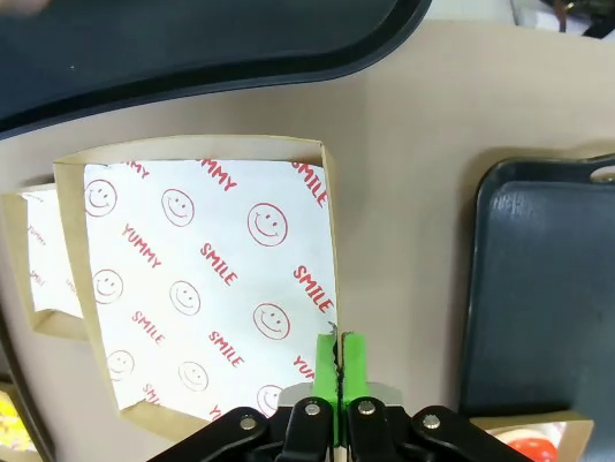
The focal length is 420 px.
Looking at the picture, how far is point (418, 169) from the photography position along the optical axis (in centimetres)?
29.9

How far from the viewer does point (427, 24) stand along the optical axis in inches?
10.64

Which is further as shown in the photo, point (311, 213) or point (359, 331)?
point (359, 331)

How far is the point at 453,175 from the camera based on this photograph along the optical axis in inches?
11.66

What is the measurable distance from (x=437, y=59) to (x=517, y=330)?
22.9 cm

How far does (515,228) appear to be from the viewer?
296 mm

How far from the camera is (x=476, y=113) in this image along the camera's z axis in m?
0.281

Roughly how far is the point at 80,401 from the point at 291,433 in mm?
441

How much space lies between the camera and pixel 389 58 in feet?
0.919

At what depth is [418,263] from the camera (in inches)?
12.49

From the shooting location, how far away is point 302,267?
0.155m

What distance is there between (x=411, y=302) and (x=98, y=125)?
0.303m

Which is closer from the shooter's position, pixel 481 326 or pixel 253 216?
pixel 253 216

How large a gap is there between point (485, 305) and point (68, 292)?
15.26 inches

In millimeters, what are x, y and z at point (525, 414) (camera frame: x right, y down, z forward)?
(210, 177, 339)

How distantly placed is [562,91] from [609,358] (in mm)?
253

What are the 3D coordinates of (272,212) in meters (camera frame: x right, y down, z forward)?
(-0.013, -0.007, 0.153)

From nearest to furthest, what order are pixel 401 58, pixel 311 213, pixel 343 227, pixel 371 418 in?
1. pixel 371 418
2. pixel 311 213
3. pixel 401 58
4. pixel 343 227

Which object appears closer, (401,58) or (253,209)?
(253,209)

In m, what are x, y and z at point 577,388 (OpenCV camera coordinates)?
(0.260, 0.152, 0.323)

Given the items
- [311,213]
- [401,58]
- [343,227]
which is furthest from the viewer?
[343,227]

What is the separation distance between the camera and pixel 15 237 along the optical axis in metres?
0.348

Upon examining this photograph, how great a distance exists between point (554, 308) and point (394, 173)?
0.593ft
